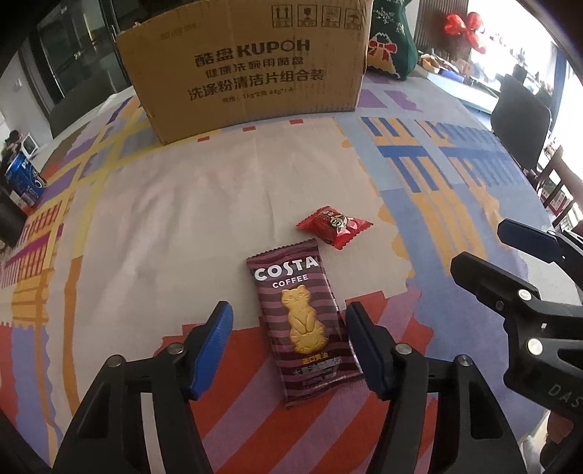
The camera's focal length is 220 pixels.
Is the maroon Costa Coffee biscuit packet seen at x=304, y=330 more than 0.03 meters wide, edge to edge?
=> yes
From the camera, how far is the small red candy wrapper seen at x=334, y=227?
=> About 0.129 meters from the camera.
What's the as-the-crow-flies distance from the cardboard box seen at x=251, y=69 to the small red candy wrapper seen at x=334, y=227?
=> 0.165 meters
How far away does the maroon Costa Coffee biscuit packet seen at x=304, y=330 sit from the point where this was shot?
=> It's roughly 0.113 meters from the lens.
